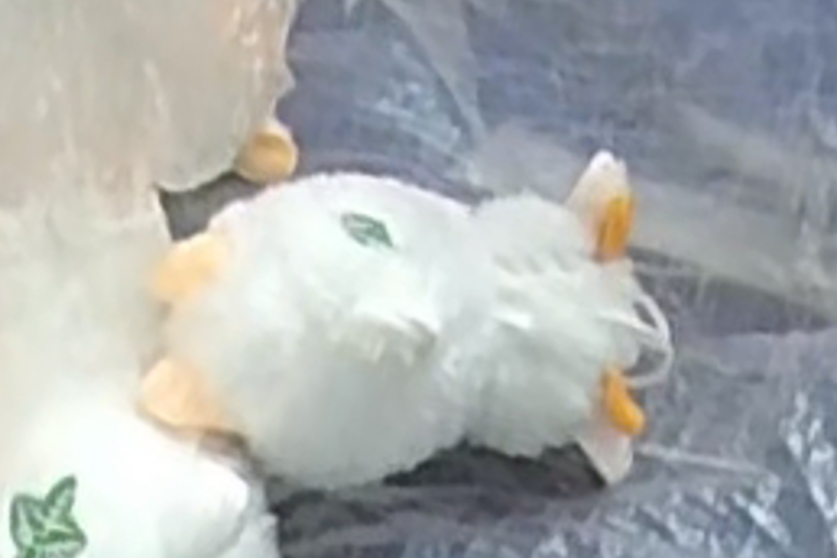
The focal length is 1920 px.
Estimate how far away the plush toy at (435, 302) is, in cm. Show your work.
Endpoints: (149, 370), (670, 350)
Real span ≈ 11.2 cm
Apparent span = √((670 - 149)² + (370 - 350)²) = 521 px
Depth = focal length · real span / apparent span = 1920 · 11.2 / 521 = 41.3 cm
